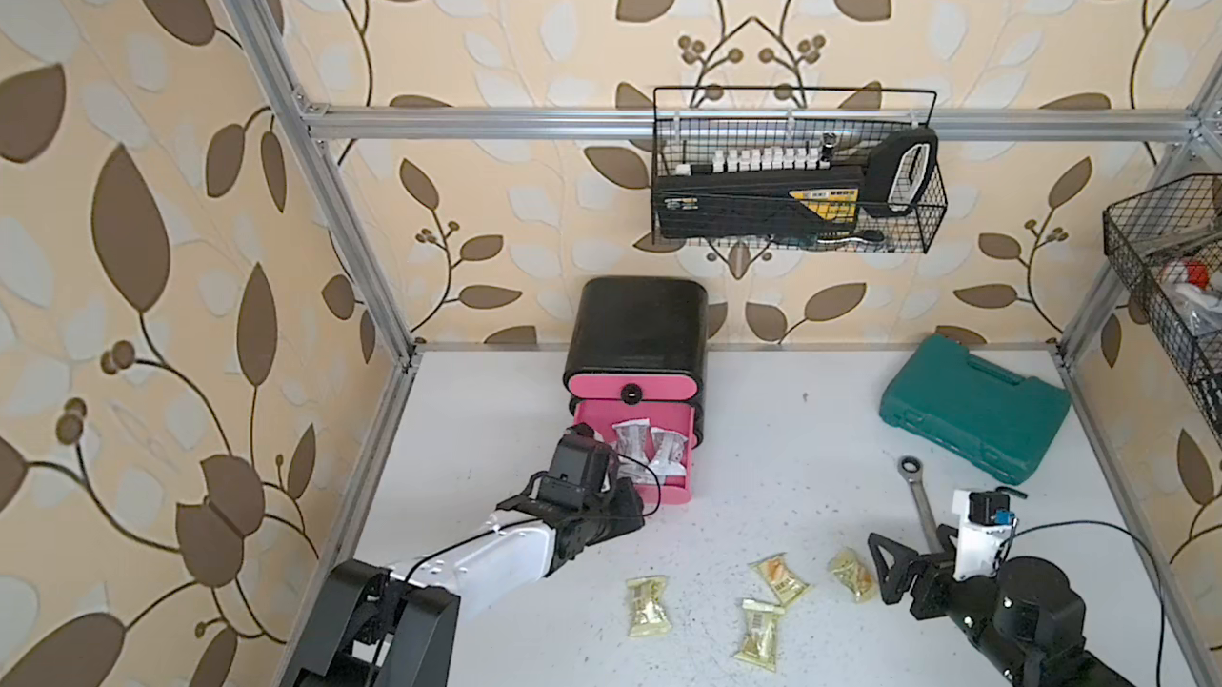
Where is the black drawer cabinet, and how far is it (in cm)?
(648, 338), 101.3 cm
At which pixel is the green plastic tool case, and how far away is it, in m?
(1003, 418), 1.092 m
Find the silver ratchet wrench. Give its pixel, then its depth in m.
(910, 467), 1.066 m
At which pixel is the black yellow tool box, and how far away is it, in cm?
(791, 201), 84.2 cm
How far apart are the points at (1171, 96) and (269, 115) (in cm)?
117.4
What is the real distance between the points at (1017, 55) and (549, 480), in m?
0.775
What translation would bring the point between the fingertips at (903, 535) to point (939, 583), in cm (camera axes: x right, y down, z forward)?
0.6, 3.2, -10.3
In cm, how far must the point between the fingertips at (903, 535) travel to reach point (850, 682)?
20.6
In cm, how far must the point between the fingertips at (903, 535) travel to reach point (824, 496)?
23.6
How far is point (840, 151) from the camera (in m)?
0.952
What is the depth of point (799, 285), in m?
1.162
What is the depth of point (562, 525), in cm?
67.6
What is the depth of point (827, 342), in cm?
125.3
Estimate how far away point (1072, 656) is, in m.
0.618
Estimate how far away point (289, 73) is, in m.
0.897
